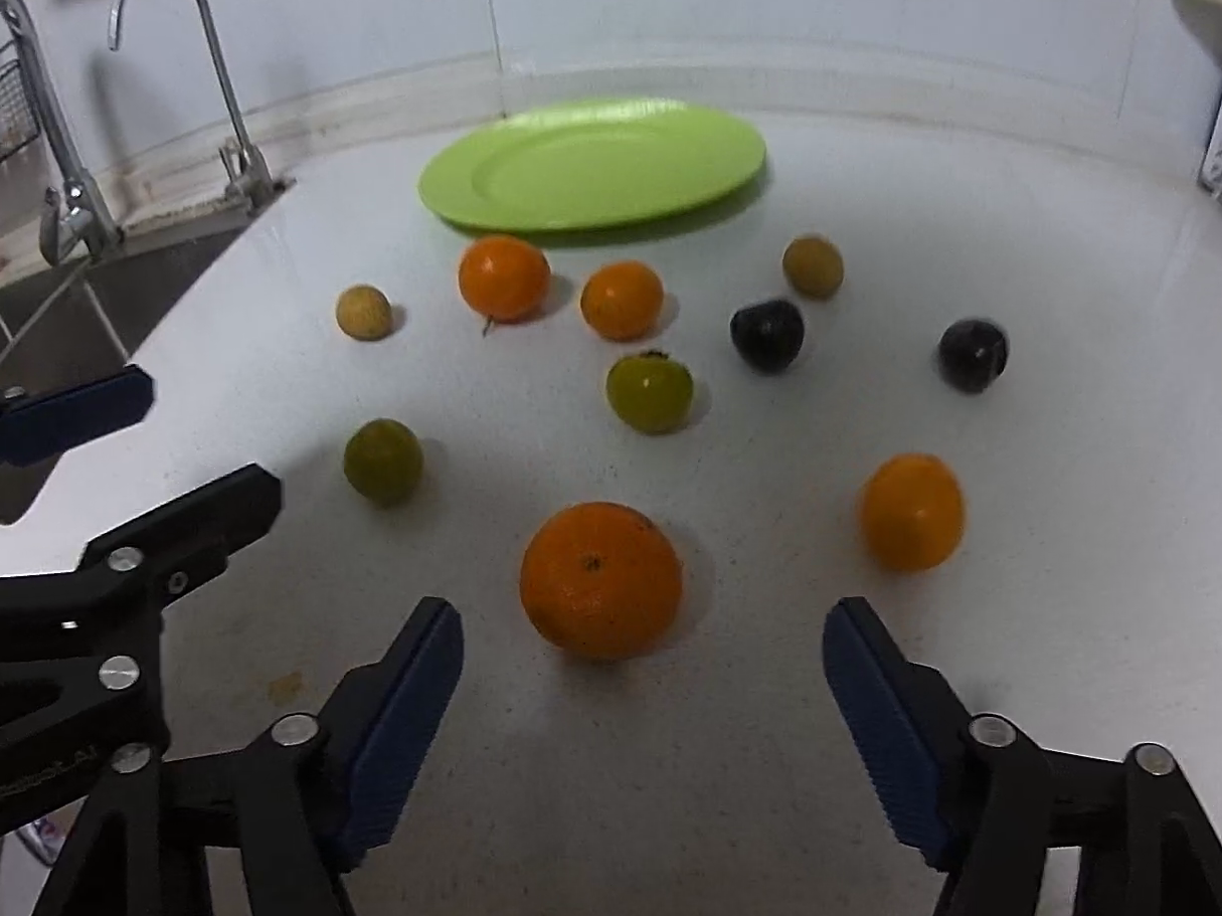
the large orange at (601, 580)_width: 4.1 cm
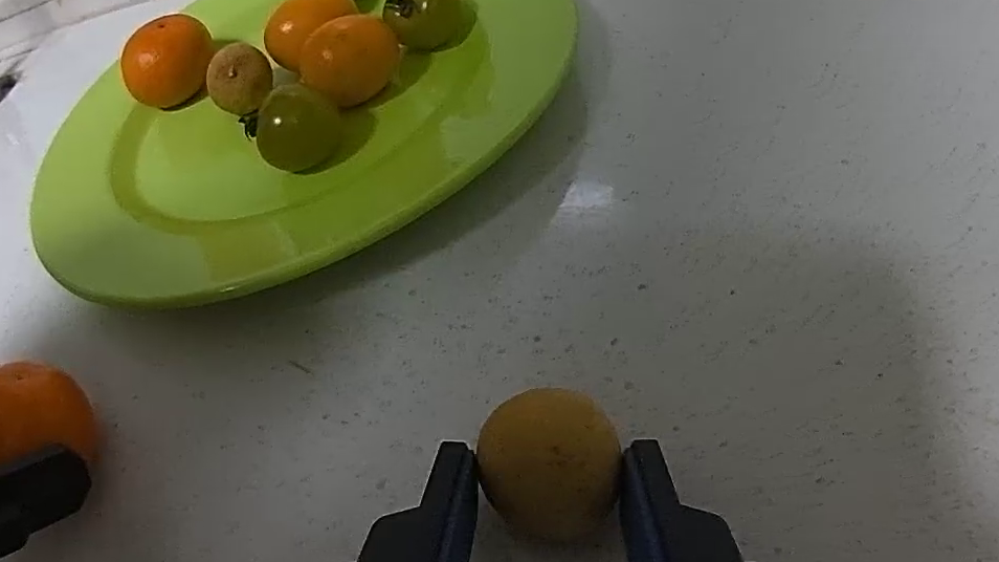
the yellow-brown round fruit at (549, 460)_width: 2.5 cm
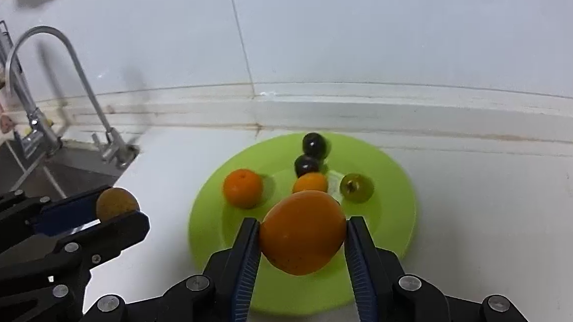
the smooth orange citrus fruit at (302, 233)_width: 3.4 cm
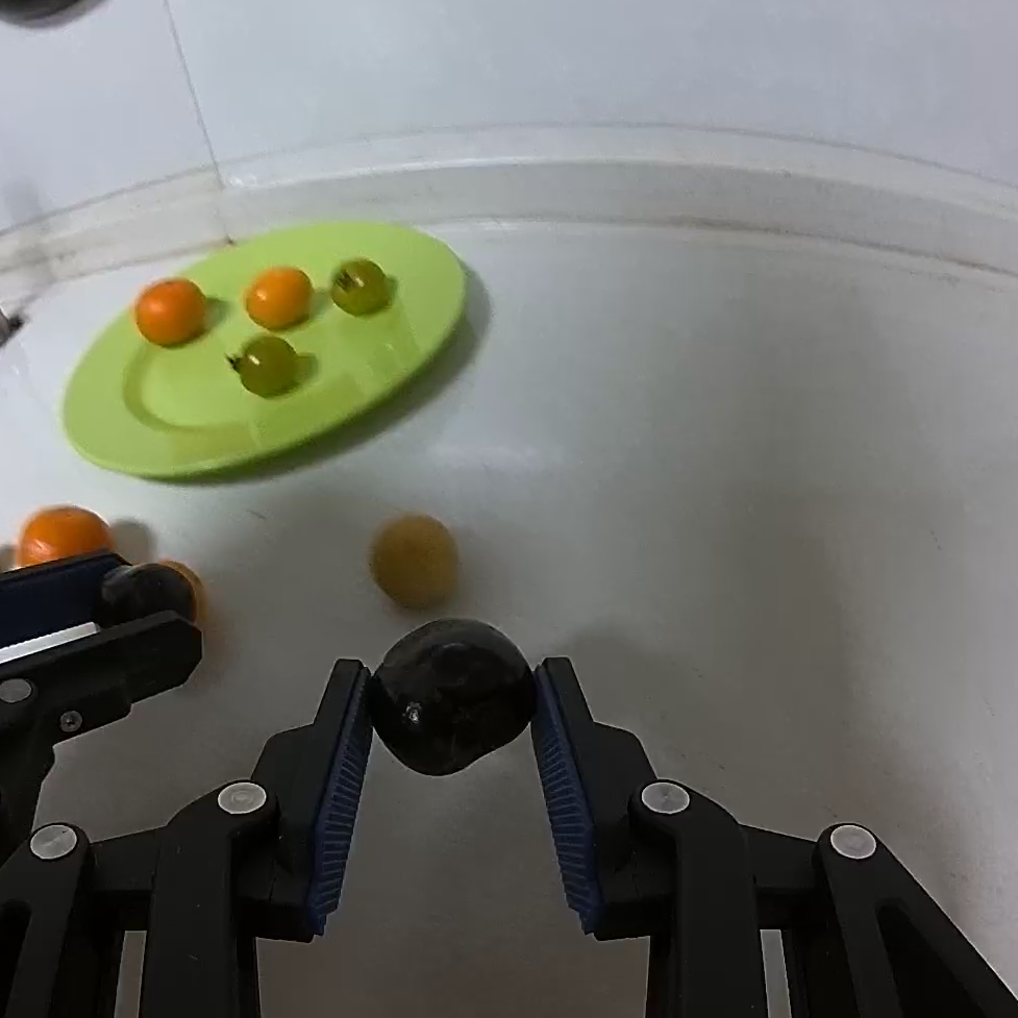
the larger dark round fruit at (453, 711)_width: 3.0 cm
